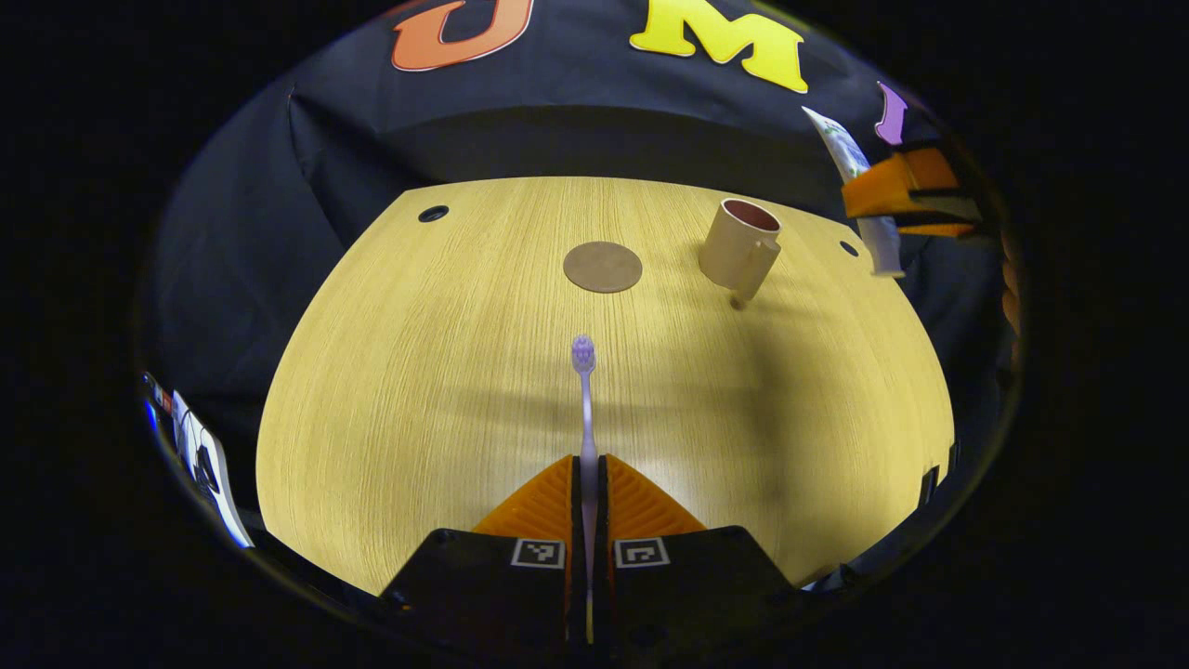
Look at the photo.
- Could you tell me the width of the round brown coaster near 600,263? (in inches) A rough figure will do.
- Roughly 3 inches
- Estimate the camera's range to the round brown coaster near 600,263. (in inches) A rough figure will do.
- Roughly 12 inches
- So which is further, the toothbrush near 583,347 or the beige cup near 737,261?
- The beige cup
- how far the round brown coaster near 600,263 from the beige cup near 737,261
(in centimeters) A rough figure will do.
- Roughly 15 centimeters
